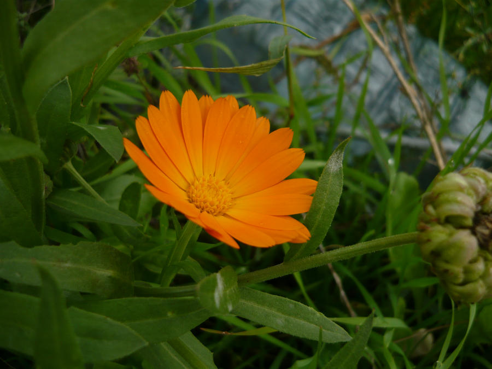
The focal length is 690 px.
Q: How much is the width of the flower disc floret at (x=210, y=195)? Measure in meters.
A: Roughly 0.012 meters.
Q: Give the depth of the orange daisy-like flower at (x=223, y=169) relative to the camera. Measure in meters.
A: That's 0.192 meters.
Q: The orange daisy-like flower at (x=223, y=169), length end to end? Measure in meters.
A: Looks like 0.055 meters.
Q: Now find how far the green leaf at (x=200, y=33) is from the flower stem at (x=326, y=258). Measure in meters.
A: I get 0.070 meters.
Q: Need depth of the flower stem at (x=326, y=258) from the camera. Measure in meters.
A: Looks like 0.164 meters.
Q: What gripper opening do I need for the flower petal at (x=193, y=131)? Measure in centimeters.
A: I'd put it at 0.5 centimeters.
